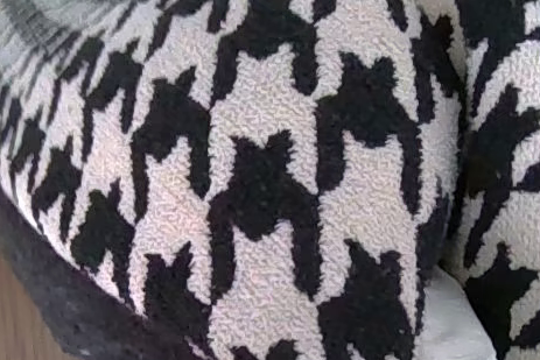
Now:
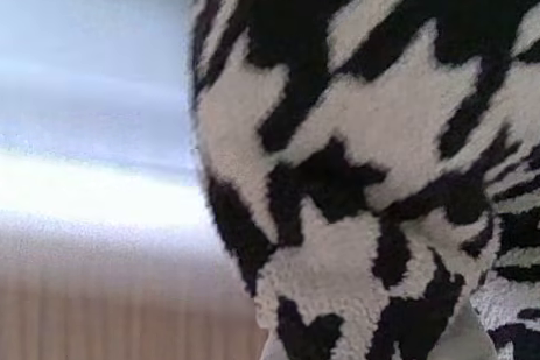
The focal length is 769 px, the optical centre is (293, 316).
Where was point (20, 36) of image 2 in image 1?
out of view
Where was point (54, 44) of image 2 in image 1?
out of view
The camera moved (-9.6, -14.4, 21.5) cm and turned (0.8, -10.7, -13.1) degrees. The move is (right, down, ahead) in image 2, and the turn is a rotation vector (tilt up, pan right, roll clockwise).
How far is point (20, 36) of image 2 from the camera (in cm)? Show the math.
Same point in image 1: out of view, so can't triangulate
Estimated depth ≈ 19.3 cm
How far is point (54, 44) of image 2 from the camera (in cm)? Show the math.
Same point in image 1: out of view, so can't triangulate
Estimated depth ≈ 19.5 cm
